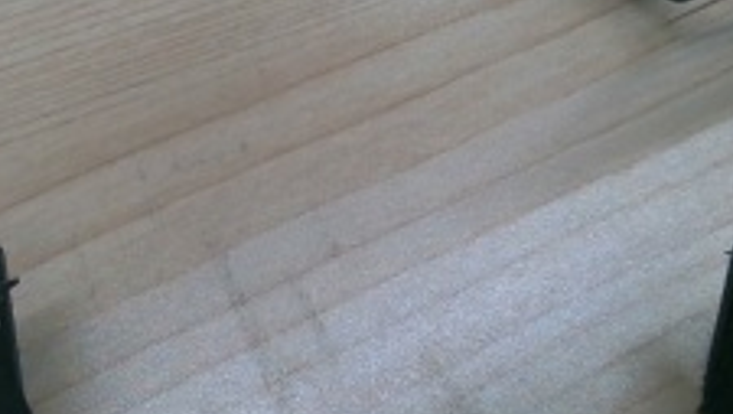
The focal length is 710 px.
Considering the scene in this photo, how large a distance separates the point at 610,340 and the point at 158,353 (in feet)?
0.21

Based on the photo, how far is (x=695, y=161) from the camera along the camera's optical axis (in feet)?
0.40

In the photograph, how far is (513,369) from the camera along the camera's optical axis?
0.10 m

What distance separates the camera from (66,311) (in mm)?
99

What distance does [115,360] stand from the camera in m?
0.10

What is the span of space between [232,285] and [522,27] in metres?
0.07

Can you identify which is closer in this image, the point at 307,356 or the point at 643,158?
the point at 307,356

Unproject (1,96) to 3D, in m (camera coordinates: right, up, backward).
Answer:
(-0.062, 0.019, -0.115)

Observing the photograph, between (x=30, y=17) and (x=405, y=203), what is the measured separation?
0.08 m

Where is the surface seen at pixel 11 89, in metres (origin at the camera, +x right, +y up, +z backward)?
(-0.061, 0.020, -0.116)

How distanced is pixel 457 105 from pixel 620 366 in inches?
1.91

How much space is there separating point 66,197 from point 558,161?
7.9cm

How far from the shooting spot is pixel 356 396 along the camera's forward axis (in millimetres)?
97

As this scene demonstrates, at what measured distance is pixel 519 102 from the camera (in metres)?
0.12

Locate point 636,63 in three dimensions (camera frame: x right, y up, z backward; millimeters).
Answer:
(47, 25, -130)

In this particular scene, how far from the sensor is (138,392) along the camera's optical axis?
3.71 inches

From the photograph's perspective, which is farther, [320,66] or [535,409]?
[320,66]

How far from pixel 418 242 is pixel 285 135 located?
2.8cm

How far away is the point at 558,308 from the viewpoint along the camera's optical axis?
4.19 inches

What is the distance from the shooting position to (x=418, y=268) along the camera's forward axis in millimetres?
107
